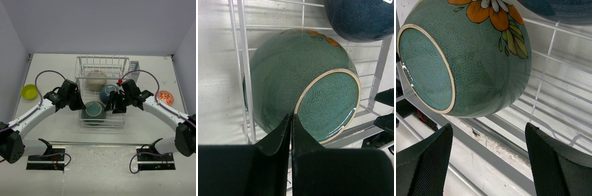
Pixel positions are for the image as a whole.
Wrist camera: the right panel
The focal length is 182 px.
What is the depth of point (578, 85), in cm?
20.4
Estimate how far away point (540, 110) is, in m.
0.252
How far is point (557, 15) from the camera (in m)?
0.112
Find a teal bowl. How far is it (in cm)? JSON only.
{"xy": [478, 55], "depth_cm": 14.5}
